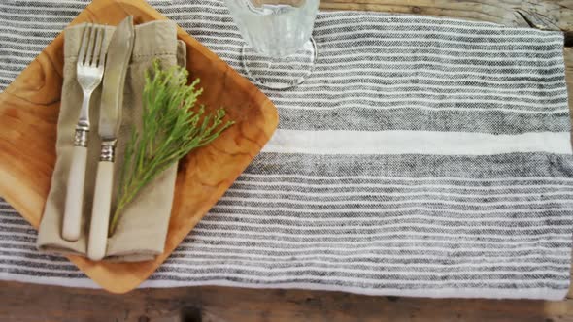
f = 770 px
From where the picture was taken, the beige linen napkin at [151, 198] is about 66.4cm away.
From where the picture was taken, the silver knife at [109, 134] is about 66.1cm away.
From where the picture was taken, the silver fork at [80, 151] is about 65.5cm away.
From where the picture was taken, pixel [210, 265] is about 68.8cm away.
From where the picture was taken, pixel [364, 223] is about 70.2cm away.
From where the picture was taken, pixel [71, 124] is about 67.8cm away.
